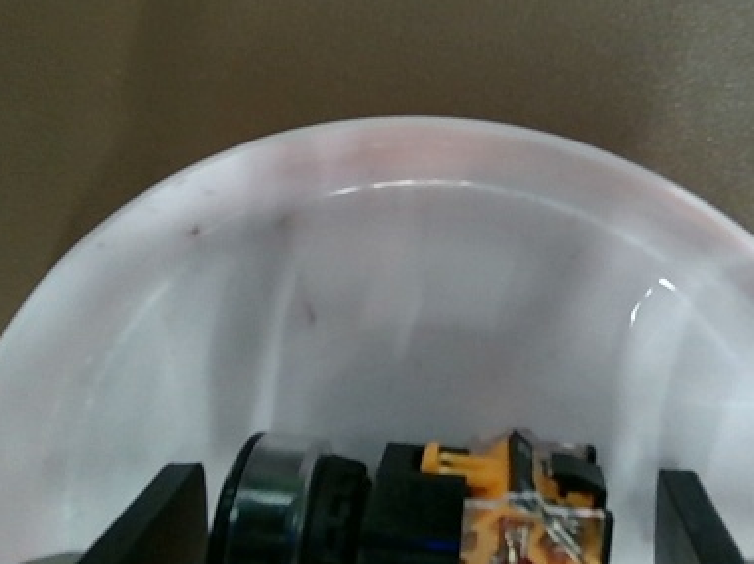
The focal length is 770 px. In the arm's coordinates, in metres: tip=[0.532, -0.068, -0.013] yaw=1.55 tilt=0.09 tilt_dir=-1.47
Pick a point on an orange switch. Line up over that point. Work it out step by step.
Orange switch: pixel (446, 555)
Where the gripper would land: (439, 487)
Offset right in the image ≈ 0.007 m
Offset up in the image ≈ 0.007 m, ignoring height (the point only appears below the landing spot because of the viewpoint)
Image right, in the arm's axes = (cos(yaw), sin(yaw)) = (cos(1.55), sin(1.55)) = (0.021, 1.000)
Image up, in the arm's axes = (-sin(yaw), cos(yaw)) = (-1.000, 0.021)
Move = offset right * image right + offset up * image up = 0.007 * (0.021, 1.000) + 0.007 * (-1.000, 0.021) = (-0.007, 0.007) m
Target = tip + move = (0.532, -0.068) + (-0.007, 0.007) = (0.525, -0.061) m
Length of the move = sqrt((-0.007)^2 + 0.007^2) = 0.010 m
Lined up before moving (within 0.02 m)? 0.010 < 0.02, so yes
